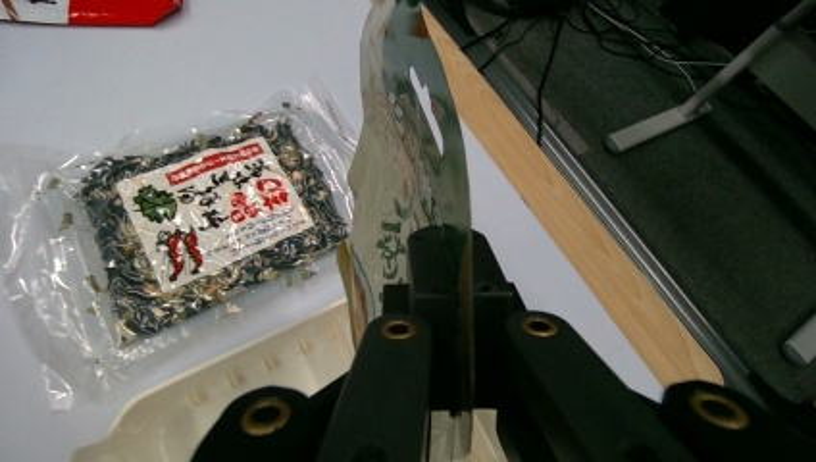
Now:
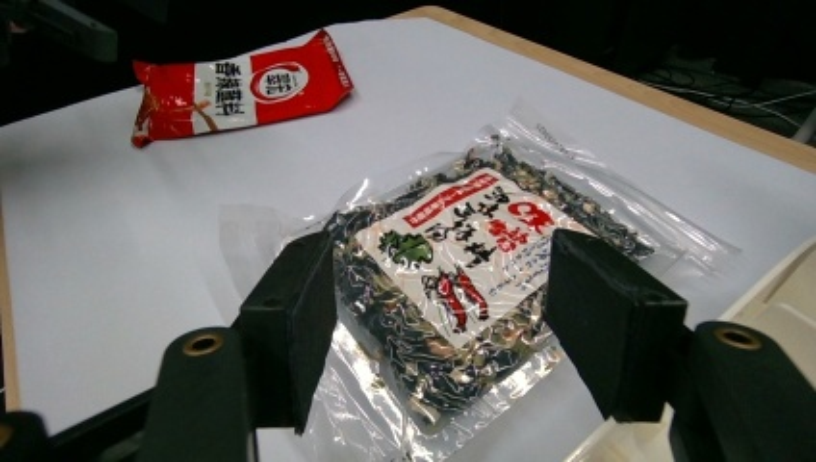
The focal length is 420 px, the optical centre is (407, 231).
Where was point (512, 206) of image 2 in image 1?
[261, 182]
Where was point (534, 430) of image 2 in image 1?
[202, 352]
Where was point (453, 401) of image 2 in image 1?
[148, 328]
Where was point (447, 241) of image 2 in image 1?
[192, 204]
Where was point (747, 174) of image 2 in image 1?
[473, 185]
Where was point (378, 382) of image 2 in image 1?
[95, 308]
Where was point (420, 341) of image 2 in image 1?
[139, 282]
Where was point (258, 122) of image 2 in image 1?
[69, 21]
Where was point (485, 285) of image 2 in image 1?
[207, 247]
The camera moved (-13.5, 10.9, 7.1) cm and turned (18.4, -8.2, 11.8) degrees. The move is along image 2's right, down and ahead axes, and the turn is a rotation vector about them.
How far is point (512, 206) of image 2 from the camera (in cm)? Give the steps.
In image 1: (261, 182)
Lens distortion: small
Corrected for the turn = (261, 182) rotated by (-18.4, 8.2, -11.8) degrees = (330, 342)
Shift in x = 330 - 512 = -182 px
Pixels from centre = 330 - 407 = -77 px
Depth = (focal length · move right - pixels from centre · move ahead) / shift = (420 · (-13.5) - (-77) · 7.1) / (-182) = (-5670 - (-546.7)) / (-182) = -5123.3 / (-182) = 28.2 cm
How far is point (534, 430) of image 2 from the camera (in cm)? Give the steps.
In image 1: (202, 352)
Lens distortion: small
Corrected for the turn = (202, 352) rotated by (-18.4, 8.2, -11.8) degrees = (290, 547)
Shift in x = 290 - 534 = -244 px
Pixels from centre = 290 - 407 = -117 px
Depth = (focal length · move right - pixels from centre · move ahead) / shift = (420 · (-13.5) - (-117) · 7.1) / (-244) = (-5670 - (-830.7)) / (-244) = -4839.3 / (-244) = 19.8 cm
